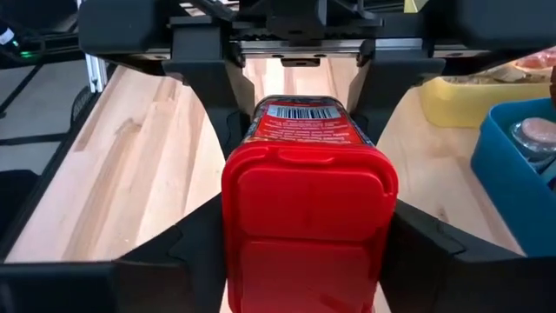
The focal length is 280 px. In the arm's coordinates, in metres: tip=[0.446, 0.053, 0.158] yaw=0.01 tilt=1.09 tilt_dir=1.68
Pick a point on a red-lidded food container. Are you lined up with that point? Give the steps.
Red-lidded food container: at (309, 178)
Where the gripper would land if lowered straight down: (303, 203)
Error right in the image ≈ 0.004 m
Error up in the image ≈ -0.013 m (measured parallel to the ground, though from here the point appears above the landing spot)
Image right, in the arm's axes = (cos(yaw), sin(yaw)) = (cos(0.01), sin(0.01)) = (1.000, 0.010)
Image up, in the arm's axes = (-sin(yaw), cos(yaw)) = (-0.010, 1.000)
Move = error right * image right + error up * image up = 0.004 * (1.000, 0.010) + (-0.013) * (-0.010, 1.000) = (0.004, -0.013) m
Target = tip + move = (0.446, 0.053) + (0.004, -0.013) = (0.450, 0.040) m
Length of the move = sqrt(0.004^2 + (-0.013)^2) = 0.014 m
Lined up (within 0.02 m)? 0.014 < 0.02, so yes
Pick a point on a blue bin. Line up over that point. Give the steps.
Blue bin: at (522, 196)
Where the gripper would land if lowered straight down: (303, 203)
Error right in the image ≈ 0.170 m
Error up in the image ≈ 0.068 m
Image right, in the arm's axes = (cos(yaw), sin(yaw)) = (cos(0.01), sin(0.01)) = (1.000, 0.010)
Image up, in the arm's axes = (-sin(yaw), cos(yaw)) = (-0.010, 1.000)
Move = error right * image right + error up * image up = 0.170 * (1.000, 0.010) + 0.068 * (-0.010, 1.000) = (0.169, 0.070) m
Target = tip + move = (0.446, 0.053) + (0.169, 0.070) = (0.615, 0.123) m
Length of the move = sqrt(0.169^2 + 0.070^2) = 0.183 m
Lined up before moving (within 0.02 m)? 0.183 >= 0.02, so no
